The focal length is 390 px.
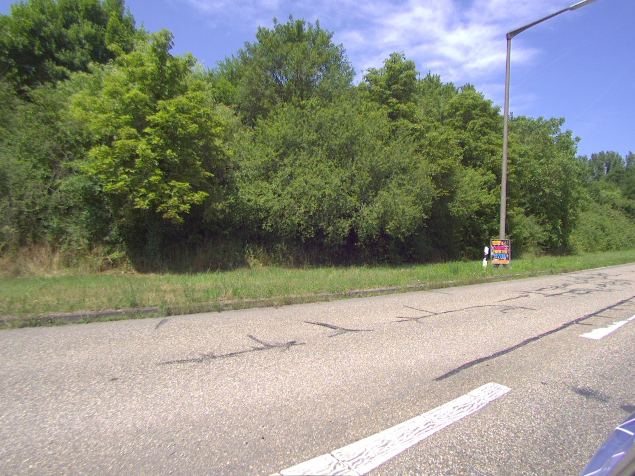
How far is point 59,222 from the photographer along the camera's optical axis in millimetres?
12114

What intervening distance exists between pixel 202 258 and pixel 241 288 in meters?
6.71

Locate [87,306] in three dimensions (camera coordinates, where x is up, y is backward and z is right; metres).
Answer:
(-1.10, -6.59, -3.87)

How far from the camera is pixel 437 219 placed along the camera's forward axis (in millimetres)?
19836

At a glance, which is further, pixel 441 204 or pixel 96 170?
pixel 441 204

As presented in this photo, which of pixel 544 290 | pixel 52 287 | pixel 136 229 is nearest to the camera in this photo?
pixel 52 287

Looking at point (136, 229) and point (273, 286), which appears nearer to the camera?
point (273, 286)

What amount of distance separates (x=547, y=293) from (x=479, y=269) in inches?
144

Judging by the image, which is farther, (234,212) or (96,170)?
(234,212)

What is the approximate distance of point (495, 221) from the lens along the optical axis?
71.7 feet

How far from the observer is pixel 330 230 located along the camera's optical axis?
13893mm

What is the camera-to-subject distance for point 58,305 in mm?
6465

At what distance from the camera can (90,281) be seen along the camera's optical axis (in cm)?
983

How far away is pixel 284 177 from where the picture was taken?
1453 centimetres

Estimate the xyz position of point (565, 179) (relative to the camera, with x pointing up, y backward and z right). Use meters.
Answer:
(4.02, -28.21, 17.65)

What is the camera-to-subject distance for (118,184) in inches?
443

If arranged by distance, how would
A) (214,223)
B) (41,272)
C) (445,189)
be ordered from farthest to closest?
(445,189), (214,223), (41,272)

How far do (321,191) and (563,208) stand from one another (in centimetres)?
2410

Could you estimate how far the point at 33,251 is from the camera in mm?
11999

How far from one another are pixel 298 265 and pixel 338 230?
2.57 m

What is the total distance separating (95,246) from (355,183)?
912cm

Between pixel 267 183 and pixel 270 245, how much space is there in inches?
98.0

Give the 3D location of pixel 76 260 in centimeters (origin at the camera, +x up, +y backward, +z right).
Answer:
(-67, -1219, -752)
